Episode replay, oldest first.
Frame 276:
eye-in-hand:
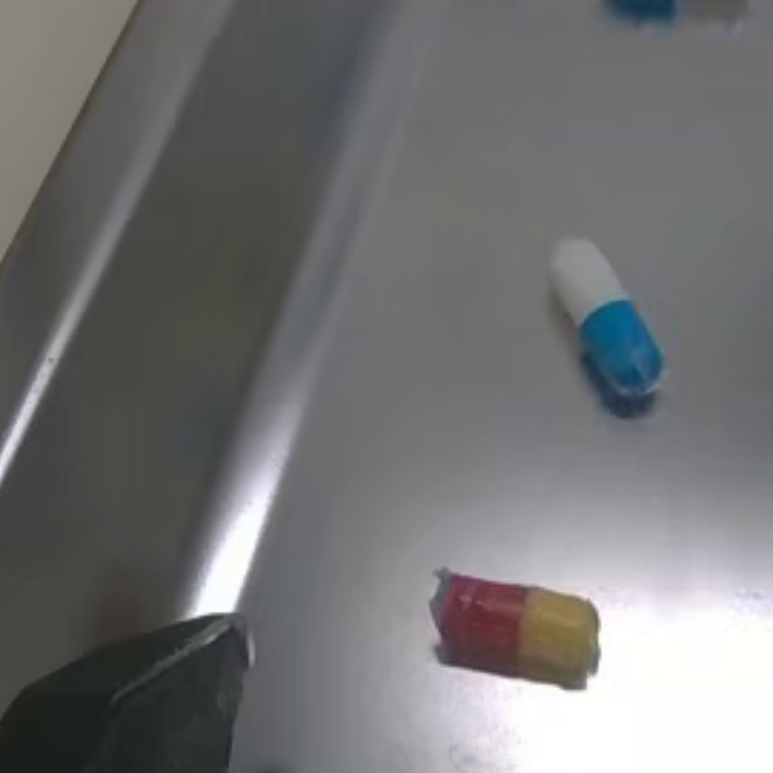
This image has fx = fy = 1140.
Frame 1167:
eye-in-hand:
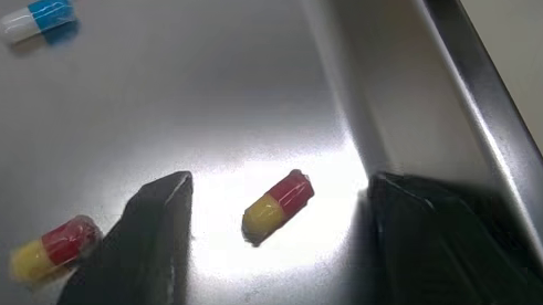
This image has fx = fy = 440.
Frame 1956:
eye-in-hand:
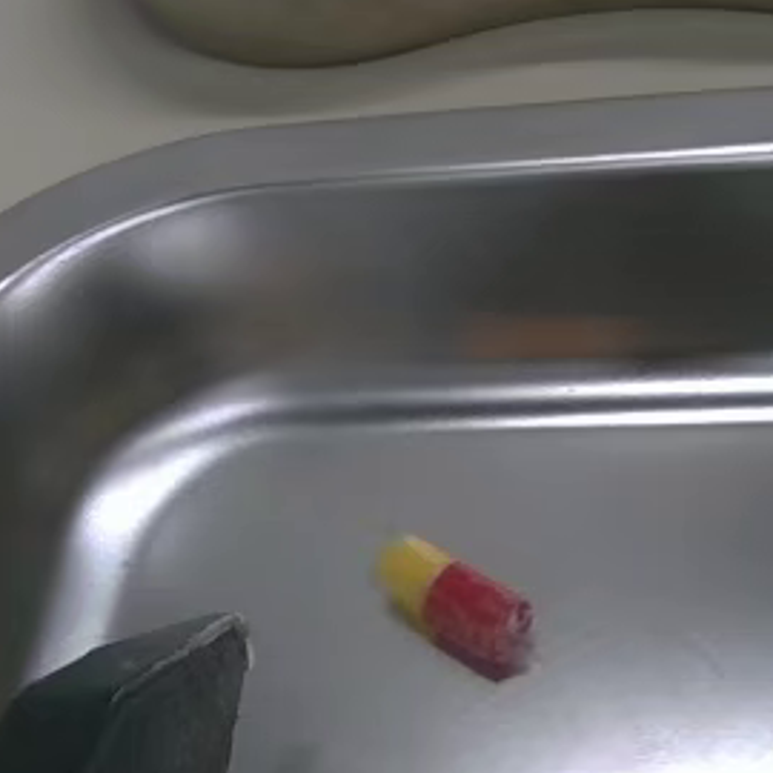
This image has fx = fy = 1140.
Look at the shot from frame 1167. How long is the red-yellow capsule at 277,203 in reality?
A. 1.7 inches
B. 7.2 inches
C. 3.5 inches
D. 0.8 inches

D

